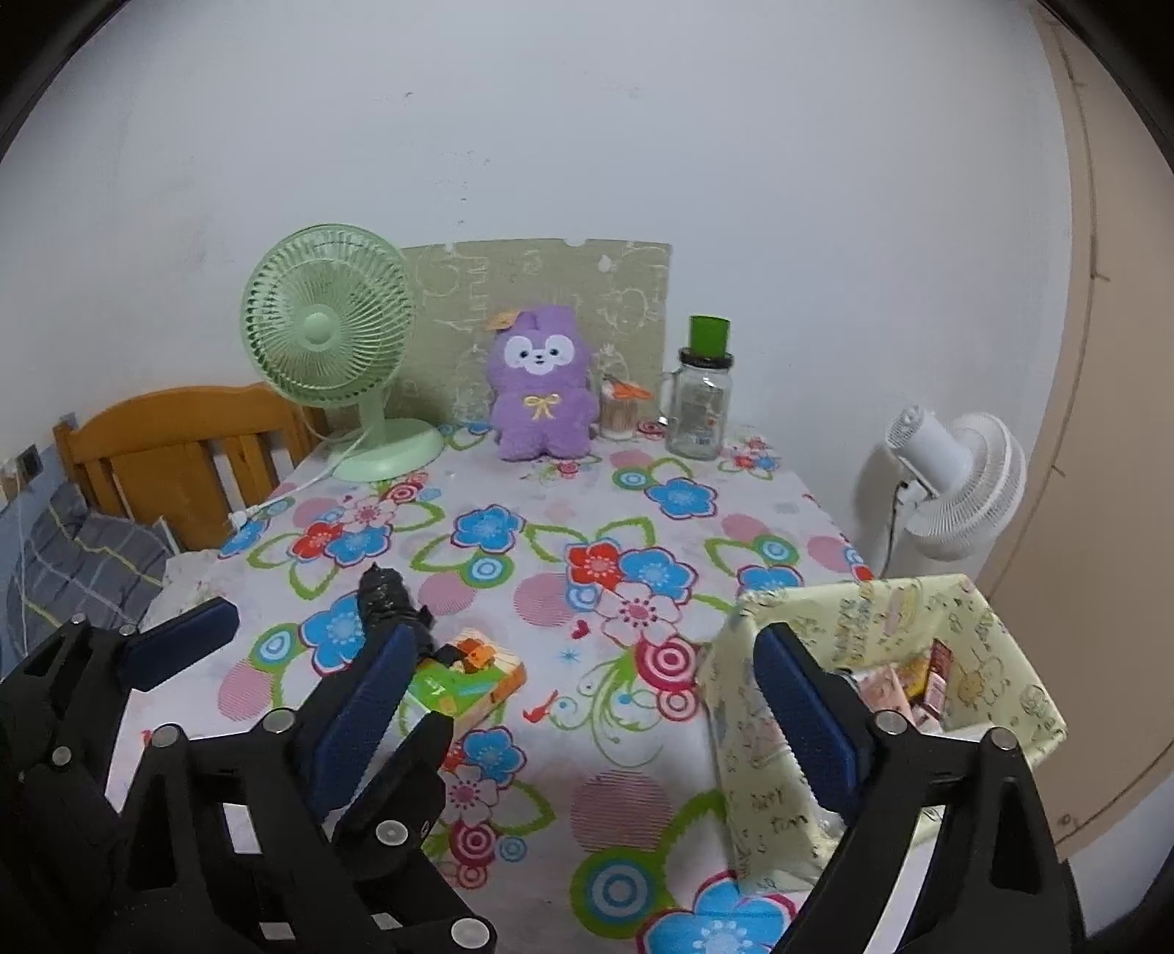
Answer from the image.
1. Would it be a mistake to say the plush is farther from the camera than the green fan?
no
2. Which way would a fan aimed from the plush at the green fan push the air, right or left as seen by the camera?
left
3. Were this image turned on its side clockwise, would the green fan be shown below or above the plush?
above
4. In a depth map where nearer surfaces are rendered brighter, which of the plush or the green fan would appear darker?
the plush
